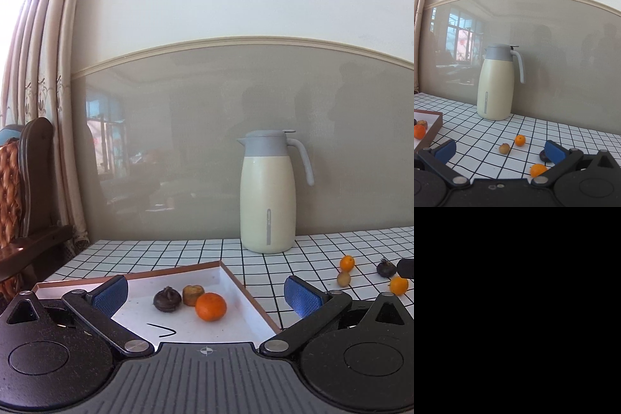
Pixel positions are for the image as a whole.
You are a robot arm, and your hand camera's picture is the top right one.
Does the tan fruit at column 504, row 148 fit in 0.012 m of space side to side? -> no
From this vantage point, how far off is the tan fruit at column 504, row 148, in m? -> 0.325 m
